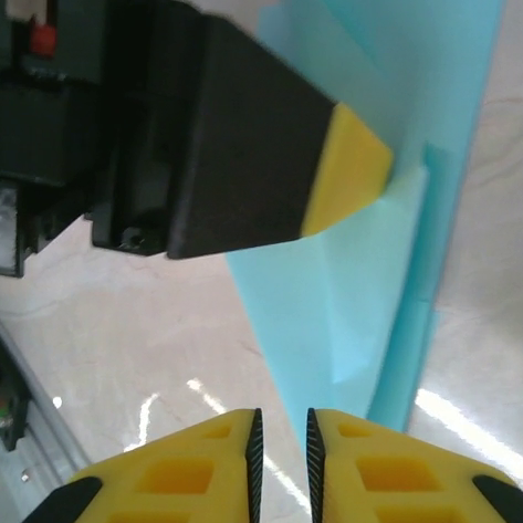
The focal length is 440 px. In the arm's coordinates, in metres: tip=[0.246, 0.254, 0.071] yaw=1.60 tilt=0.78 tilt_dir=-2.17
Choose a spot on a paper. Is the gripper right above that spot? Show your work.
Paper: pixel (372, 288)
Going straight down, the gripper lands at: (404, 367)
Error right in the image ≈ -0.011 m
Error up in the image ≈ 0.025 m
Image right, in the arm's axes = (cos(yaw), sin(yaw)) = (cos(1.60), sin(1.60)) = (-0.029, 1.000)
Image up, in the arm's axes = (-sin(yaw), cos(yaw)) = (-1.000, -0.029)
Move = error right × image right + error up × image up = -0.011 × (-0.029, 1.000) + 0.025 × (-1.000, -0.029) = (-0.025, -0.012) m
New position = tip + move = (0.246, 0.254) + (-0.025, -0.012) = (0.221, 0.242) m
Distance to move = √((-0.025)² + (-0.012)²) = 0.028 m
Lined up (within 0.02 m)? 0.028 ≥ 0.02, so no
